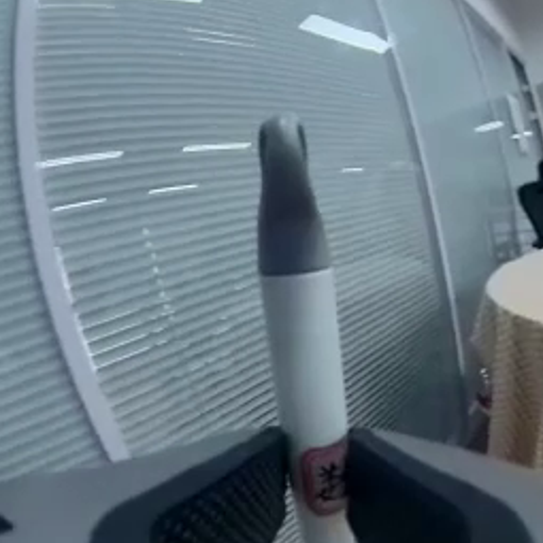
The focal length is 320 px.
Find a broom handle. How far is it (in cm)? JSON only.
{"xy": [303, 324], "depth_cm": 9.3}
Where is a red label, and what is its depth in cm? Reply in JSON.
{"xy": [322, 475], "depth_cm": 9.8}
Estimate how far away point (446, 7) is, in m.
1.50
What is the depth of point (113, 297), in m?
0.48
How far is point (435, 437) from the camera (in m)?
1.11
